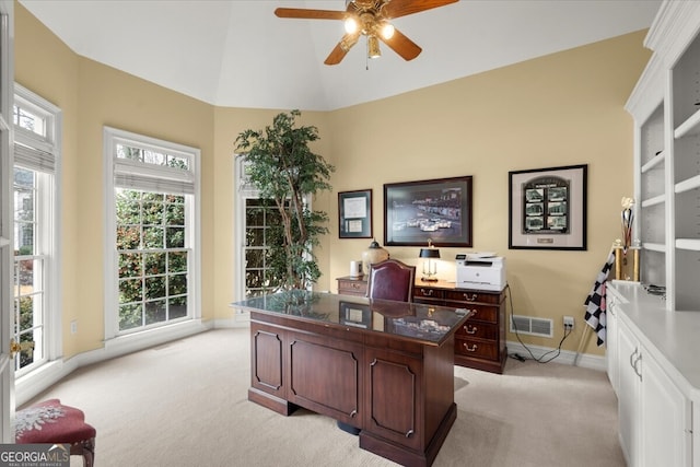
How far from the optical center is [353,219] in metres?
4.87

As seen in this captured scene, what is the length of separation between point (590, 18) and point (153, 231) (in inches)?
212

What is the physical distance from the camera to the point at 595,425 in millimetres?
2338

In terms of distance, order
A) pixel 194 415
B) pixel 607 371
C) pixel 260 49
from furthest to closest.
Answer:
pixel 260 49 → pixel 607 371 → pixel 194 415

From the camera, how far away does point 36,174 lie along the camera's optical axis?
3082 millimetres

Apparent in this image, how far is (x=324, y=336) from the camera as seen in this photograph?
2270 millimetres

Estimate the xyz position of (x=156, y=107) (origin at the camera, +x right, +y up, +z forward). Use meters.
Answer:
(-2.44, 1.59, 4.12)

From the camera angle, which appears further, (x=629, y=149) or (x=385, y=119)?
(x=385, y=119)

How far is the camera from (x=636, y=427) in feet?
5.38

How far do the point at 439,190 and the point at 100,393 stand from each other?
4.06 meters

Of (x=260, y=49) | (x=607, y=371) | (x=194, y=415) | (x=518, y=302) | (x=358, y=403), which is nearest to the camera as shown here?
(x=358, y=403)

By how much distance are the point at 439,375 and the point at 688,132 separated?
196cm

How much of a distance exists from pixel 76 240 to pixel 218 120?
2389 mm

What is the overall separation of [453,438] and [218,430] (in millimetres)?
1657

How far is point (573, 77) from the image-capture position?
3375mm

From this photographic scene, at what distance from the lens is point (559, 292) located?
3.46m

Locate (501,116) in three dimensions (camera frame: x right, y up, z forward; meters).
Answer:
(1.74, 1.35, 3.76)

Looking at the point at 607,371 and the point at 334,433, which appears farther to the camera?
the point at 607,371

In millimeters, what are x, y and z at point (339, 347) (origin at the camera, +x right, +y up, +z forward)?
(-70, -765, 2193)

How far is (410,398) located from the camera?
1.91 m

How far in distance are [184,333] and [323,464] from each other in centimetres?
319

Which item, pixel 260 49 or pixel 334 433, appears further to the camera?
pixel 260 49

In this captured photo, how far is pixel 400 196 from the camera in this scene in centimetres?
442
